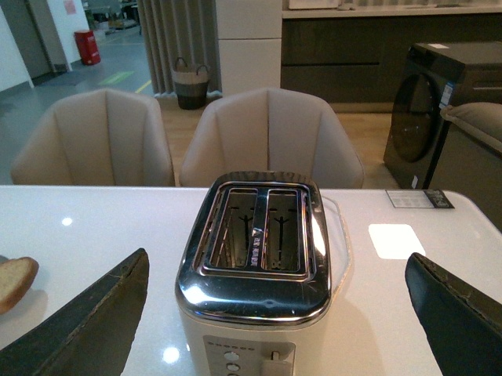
Ignore everything else; how wide is the white card? 9.3 cm
Along the viewing direction, how far away is the toaster? 30.6 cm
Tell me the distance from the viewpoint to the white card. 61.4 cm
